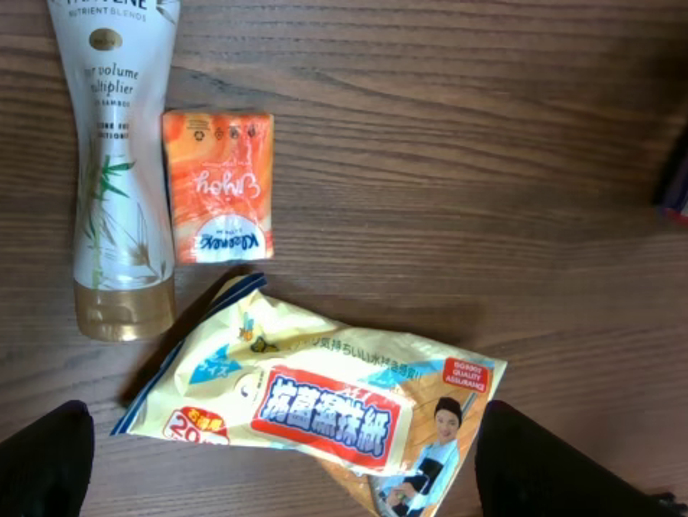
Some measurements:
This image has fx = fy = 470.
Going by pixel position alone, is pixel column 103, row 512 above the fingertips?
nope
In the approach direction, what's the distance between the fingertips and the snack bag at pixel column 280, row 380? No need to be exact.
14 cm
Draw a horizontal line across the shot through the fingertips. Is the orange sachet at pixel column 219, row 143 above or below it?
above
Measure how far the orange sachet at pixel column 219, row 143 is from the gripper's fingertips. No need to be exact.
15 cm
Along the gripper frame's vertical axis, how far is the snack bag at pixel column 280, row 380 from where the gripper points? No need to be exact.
11 cm down
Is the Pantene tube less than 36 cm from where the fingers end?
yep
